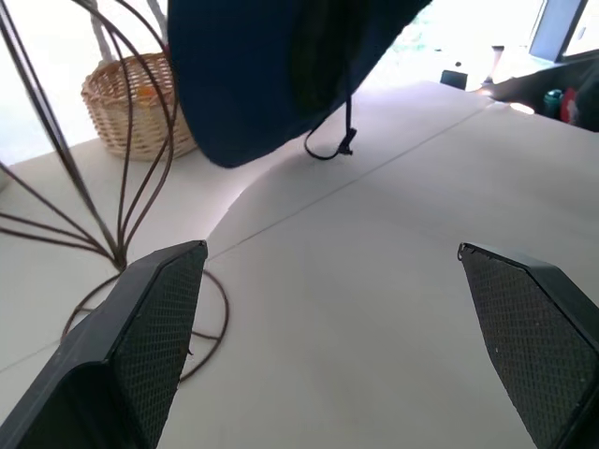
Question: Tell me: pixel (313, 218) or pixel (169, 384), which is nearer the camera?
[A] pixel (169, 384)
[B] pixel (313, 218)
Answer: [A]

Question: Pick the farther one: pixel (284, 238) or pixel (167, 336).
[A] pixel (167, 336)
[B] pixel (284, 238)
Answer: [B]

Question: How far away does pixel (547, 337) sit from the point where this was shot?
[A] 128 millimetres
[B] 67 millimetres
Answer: [B]

